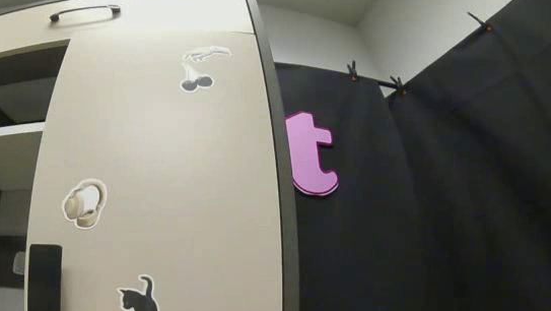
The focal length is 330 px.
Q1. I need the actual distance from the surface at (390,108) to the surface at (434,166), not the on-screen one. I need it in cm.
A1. About 30.9 centimetres

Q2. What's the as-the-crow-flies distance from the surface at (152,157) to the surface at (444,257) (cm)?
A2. About 81.9 centimetres

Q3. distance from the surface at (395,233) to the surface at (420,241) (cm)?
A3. About 10.2 centimetres

